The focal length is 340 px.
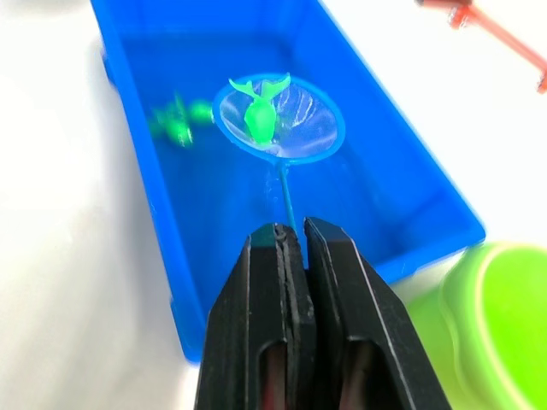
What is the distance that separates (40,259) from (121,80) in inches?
5.25

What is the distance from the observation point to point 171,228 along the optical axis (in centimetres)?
18.1

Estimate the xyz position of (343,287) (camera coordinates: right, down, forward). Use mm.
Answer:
(13, 16, 63)

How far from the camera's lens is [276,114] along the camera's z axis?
0.199 m

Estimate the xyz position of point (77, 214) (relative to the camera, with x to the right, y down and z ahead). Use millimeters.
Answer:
(-146, 9, 248)

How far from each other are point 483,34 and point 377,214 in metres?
0.538

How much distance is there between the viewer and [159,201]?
0.186 metres

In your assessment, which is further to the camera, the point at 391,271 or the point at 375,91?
the point at 375,91

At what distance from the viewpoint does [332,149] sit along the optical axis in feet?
0.611

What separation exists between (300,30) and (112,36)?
0.615 feet

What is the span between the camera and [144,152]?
198 mm

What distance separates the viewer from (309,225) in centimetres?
8.3

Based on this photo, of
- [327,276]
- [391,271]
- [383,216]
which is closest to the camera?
[327,276]

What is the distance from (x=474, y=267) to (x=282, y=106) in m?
0.150

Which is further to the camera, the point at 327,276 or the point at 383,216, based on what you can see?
the point at 383,216

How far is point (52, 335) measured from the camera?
8.13 inches

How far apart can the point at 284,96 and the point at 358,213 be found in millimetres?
124

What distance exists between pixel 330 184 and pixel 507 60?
1.712ft

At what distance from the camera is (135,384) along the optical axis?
20.4 centimetres

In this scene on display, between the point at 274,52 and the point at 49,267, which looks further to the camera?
the point at 274,52

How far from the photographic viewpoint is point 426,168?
0.257 m

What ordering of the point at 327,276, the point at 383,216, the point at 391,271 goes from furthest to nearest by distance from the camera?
the point at 383,216
the point at 391,271
the point at 327,276

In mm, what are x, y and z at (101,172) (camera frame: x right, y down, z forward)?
(-138, -24, 268)
